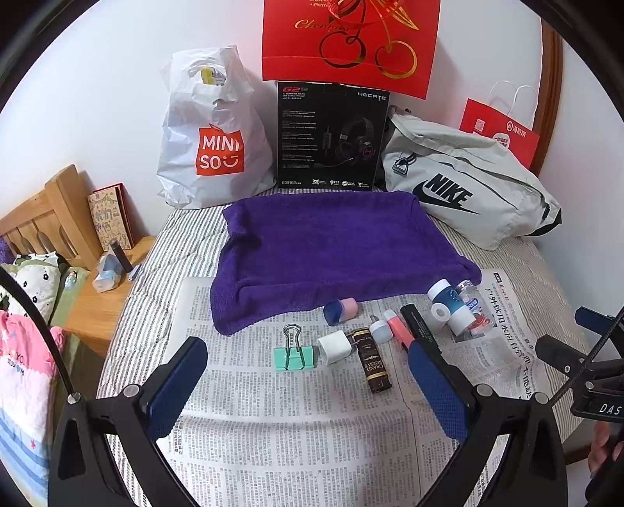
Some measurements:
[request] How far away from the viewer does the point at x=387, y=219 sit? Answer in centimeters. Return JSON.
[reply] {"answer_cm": 43.3}
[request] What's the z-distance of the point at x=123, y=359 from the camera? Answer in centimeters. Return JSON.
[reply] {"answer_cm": 21.4}
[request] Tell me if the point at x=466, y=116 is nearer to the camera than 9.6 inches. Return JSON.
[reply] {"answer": false}
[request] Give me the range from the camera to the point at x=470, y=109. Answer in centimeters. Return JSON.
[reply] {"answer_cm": 41.5}
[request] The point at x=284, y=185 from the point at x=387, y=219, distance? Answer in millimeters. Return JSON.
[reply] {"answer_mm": 228}
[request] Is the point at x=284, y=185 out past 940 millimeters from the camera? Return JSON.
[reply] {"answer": false}
